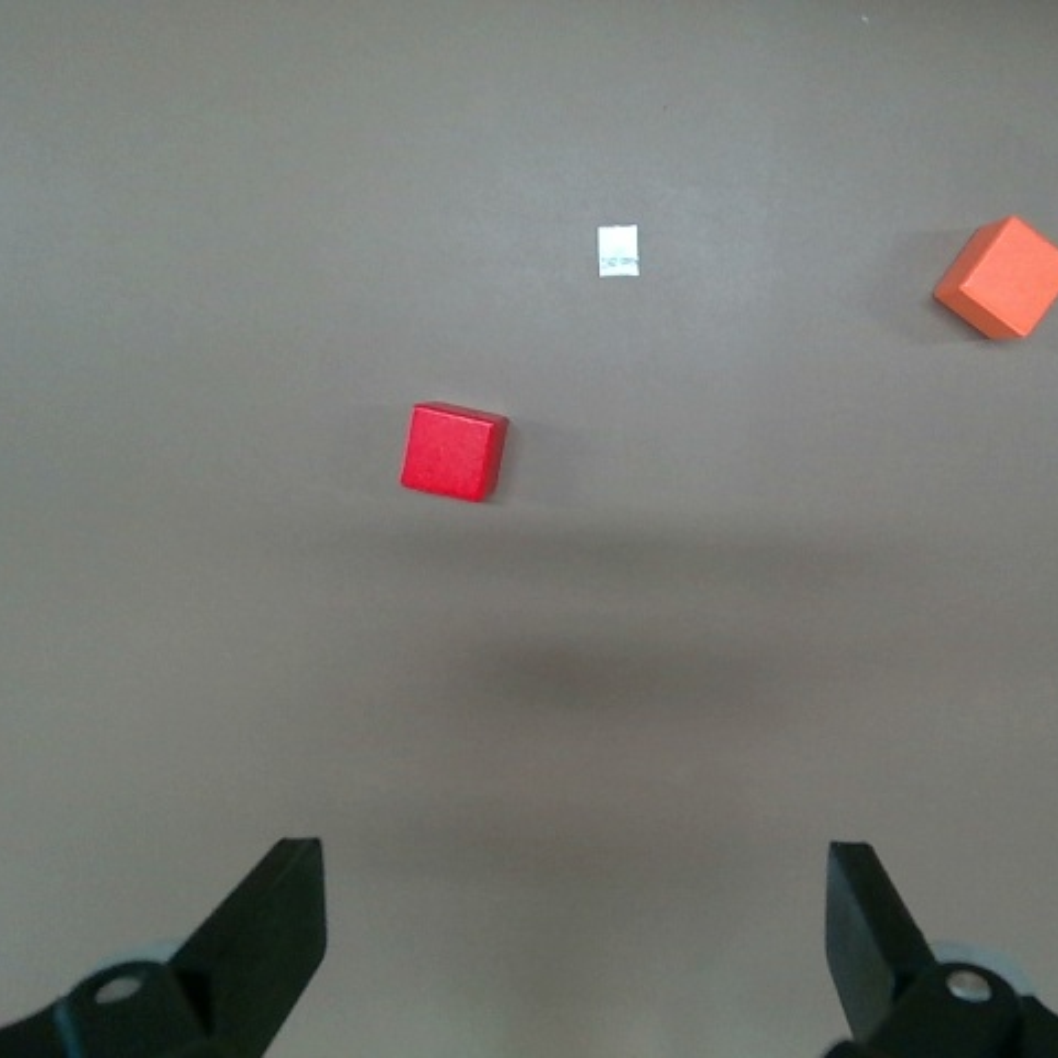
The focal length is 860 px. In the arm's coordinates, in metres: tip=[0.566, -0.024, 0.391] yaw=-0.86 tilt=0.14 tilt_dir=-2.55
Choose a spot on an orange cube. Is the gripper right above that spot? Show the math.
Orange cube: at (1010, 274)
Where the gripper would land: (626, 497)
Offset right in the picture: about 0.221 m
Offset up in the picture: about 0.131 m
Picture right, in the arm's axes = (cos(yaw), sin(yaw)) = (cos(-0.86), sin(-0.86)) = (0.652, -0.758)
Picture up, in the arm's axes = (-sin(yaw), cos(yaw)) = (0.758, 0.652)
Move = offset right * picture right + offset up * picture up = 0.221 * (0.652, -0.758) + 0.131 * (0.758, 0.652) = (0.243, -0.082) m
Target = tip + move = (0.566, -0.024) + (0.243, -0.082) = (0.809, -0.106) m
Length of the move = sqrt(0.243^2 + (-0.082)^2) = 0.256 m
Lined up (within 0.02 m)? 0.256 >= 0.02, so no
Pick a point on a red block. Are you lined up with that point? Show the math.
Red block: at (457, 441)
Where the gripper would land: (626, 497)
Offset right in the picture: about -0.098 m
Offset up in the picture: about 0.043 m
Picture right, in the arm's axes = (cos(yaw), sin(yaw)) = (cos(-0.86), sin(-0.86)) = (0.652, -0.758)
Picture up, in the arm's axes = (-sin(yaw), cos(yaw)) = (0.758, 0.652)
Move = offset right * picture right + offset up * picture up = -0.098 * (0.652, -0.758) + 0.043 * (0.758, 0.652) = (-0.031, 0.102) m
Target = tip + move = (0.566, -0.024) + (-0.031, 0.102) = (0.535, 0.078) m
Length of the move = sqrt((-0.031)^2 + 0.102^2) = 0.107 m
Lined up (within 0.02 m)? 0.107 >= 0.02, so no
